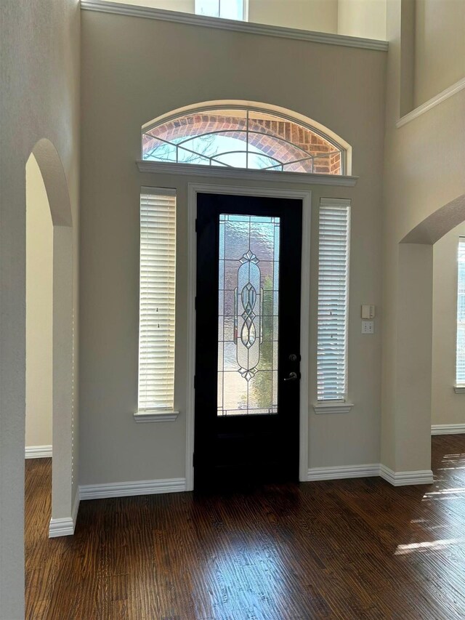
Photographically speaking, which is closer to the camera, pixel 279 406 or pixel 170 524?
pixel 170 524

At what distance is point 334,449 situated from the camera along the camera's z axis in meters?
4.06

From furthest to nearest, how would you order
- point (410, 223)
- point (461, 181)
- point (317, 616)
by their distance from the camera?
point (410, 223) > point (461, 181) > point (317, 616)

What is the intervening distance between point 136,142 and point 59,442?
2.24 m

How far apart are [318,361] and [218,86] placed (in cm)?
238

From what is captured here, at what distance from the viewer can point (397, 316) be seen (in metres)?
3.92

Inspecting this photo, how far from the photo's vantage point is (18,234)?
139 cm

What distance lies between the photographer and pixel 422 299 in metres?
3.97

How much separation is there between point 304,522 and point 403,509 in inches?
30.8

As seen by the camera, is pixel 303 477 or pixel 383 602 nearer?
pixel 383 602

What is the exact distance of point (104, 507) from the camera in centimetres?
345

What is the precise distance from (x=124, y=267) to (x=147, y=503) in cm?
178

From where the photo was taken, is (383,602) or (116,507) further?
(116,507)

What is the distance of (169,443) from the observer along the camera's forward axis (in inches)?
147

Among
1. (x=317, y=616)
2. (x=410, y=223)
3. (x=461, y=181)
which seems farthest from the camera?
(x=410, y=223)

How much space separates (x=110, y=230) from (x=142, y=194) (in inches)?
14.6

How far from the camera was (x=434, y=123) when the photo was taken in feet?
11.4

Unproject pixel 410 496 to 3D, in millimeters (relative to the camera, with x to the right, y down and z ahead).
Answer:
(1385, 1455, 3701)

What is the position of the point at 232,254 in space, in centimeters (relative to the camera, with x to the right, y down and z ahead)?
(0, -45, 382)

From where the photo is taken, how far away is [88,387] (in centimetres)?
358

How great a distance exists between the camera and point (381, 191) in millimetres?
4125

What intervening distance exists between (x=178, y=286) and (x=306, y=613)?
2318 millimetres

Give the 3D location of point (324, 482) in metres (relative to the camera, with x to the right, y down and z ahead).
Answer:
(0.77, 1.44, 3.98)
